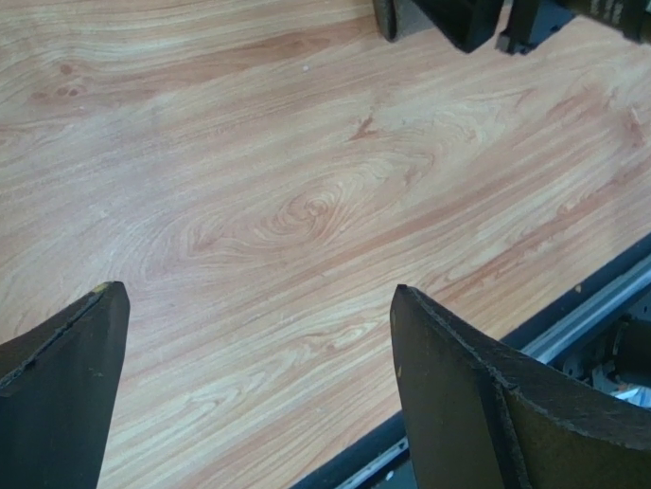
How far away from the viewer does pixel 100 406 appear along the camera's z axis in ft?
0.40

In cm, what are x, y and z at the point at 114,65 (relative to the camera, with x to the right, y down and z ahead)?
(-10.6, -9.0, 29.6)

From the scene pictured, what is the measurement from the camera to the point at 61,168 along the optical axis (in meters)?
0.28

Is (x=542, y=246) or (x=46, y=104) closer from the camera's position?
(x=46, y=104)

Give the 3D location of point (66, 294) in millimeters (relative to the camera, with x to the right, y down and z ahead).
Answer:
(-129, 25, 294)

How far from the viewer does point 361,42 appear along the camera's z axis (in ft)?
1.30

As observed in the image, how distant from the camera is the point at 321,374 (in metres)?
0.41

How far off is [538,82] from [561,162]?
0.08 meters

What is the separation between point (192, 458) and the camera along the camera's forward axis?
0.35 m

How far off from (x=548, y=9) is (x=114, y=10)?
0.674ft

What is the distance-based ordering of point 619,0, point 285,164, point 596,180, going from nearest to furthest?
1. point 619,0
2. point 285,164
3. point 596,180

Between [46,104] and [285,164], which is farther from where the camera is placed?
[285,164]

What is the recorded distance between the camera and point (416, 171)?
44.3cm

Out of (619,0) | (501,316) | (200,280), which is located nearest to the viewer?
(619,0)

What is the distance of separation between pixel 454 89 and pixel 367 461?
276mm

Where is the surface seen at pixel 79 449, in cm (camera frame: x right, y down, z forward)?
(-4.5, 3.7, 10.8)

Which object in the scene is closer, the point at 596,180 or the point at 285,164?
the point at 285,164

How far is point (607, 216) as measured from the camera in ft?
2.02

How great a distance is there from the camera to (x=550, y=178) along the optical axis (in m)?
0.55

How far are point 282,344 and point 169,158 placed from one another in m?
0.14

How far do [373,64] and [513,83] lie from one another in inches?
6.01

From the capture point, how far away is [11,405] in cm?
7.8

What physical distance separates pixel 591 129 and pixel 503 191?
0.14 metres
